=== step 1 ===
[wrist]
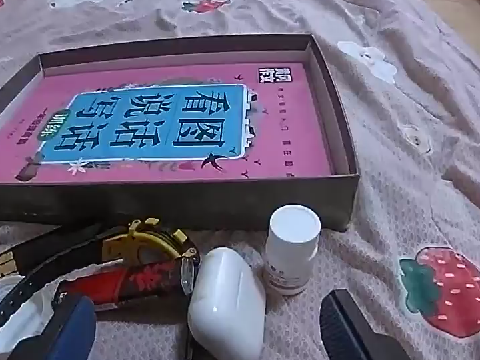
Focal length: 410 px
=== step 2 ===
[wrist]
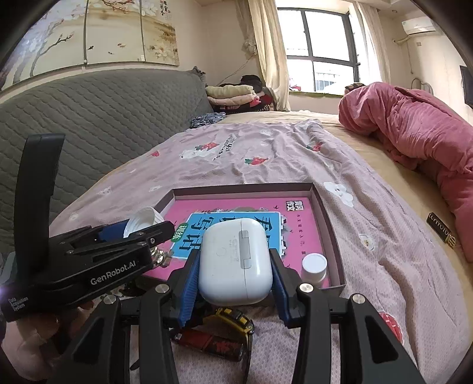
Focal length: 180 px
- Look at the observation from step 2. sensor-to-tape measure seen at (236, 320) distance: 150mm.
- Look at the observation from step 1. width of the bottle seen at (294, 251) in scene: 26mm.
